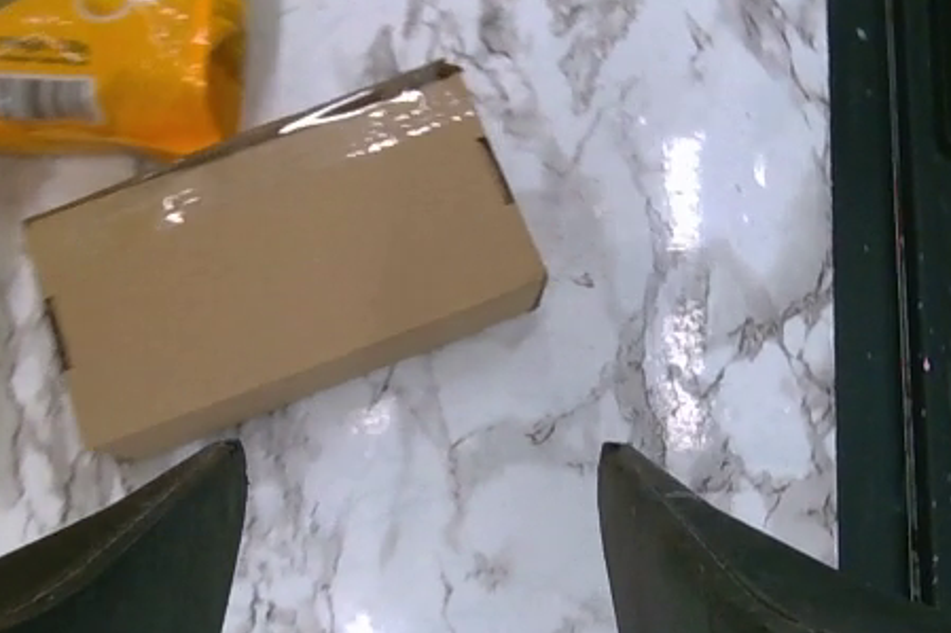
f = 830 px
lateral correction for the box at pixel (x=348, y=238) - left
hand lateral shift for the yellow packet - 14.5cm to the left
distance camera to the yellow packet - 32.0cm
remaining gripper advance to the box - 15.4cm
